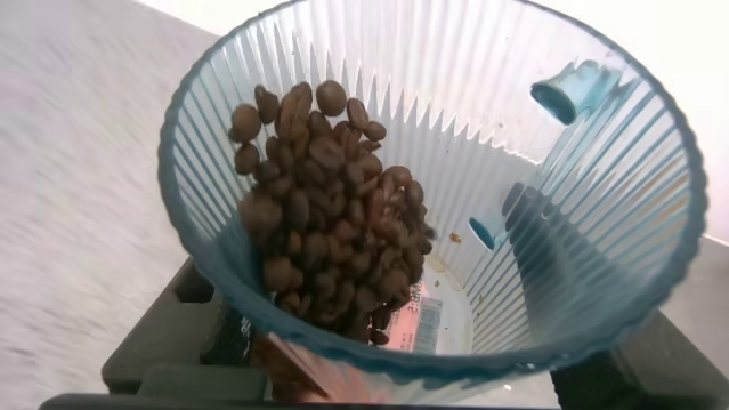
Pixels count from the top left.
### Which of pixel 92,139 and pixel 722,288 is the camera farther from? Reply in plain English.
Pixel 722,288 lies farther out.

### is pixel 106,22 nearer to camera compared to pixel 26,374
no

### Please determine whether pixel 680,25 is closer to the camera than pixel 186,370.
no

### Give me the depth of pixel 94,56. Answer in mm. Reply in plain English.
It's about 298 millimetres away.

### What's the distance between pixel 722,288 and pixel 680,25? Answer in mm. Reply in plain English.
About 373 millimetres apart.

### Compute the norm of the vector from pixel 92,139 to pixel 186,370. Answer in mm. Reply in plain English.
Around 280 millimetres, point to point.

